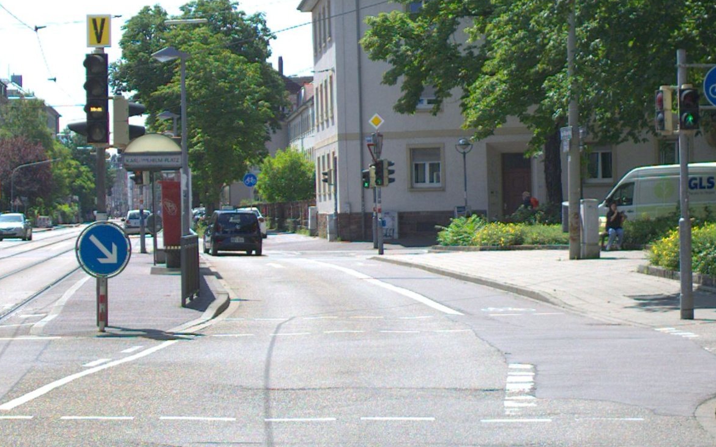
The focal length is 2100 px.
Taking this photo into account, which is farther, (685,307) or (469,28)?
(469,28)

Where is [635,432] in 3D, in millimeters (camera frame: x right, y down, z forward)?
(1931, 1447, 14594)

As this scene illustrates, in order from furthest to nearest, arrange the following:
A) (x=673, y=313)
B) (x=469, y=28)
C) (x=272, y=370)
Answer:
(x=469, y=28)
(x=673, y=313)
(x=272, y=370)

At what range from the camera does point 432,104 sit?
74.0 meters

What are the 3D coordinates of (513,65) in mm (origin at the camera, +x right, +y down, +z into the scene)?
(5232, -5276, 70327)

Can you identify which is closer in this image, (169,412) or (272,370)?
(169,412)

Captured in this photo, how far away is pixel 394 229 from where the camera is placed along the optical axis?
221 feet

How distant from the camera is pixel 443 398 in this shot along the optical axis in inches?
682

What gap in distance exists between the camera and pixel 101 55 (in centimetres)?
2503

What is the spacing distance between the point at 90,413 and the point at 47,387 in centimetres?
261

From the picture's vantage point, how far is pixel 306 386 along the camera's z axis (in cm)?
1843

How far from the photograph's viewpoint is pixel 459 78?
7196cm

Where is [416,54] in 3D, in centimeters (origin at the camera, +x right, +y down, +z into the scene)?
(206, -589, 7363)

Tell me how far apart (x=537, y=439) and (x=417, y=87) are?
196 ft

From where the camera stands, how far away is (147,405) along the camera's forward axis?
16531 mm

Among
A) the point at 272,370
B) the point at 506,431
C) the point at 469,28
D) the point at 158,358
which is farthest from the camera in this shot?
the point at 469,28

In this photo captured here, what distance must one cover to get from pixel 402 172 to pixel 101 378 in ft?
159

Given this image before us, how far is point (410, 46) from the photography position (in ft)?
242

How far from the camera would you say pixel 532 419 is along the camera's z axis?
15.7 m

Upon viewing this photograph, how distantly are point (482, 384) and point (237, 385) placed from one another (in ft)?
7.20

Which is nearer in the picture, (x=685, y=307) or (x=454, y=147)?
(x=685, y=307)

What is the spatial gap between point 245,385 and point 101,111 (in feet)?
24.1

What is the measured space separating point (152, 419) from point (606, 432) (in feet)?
10.9
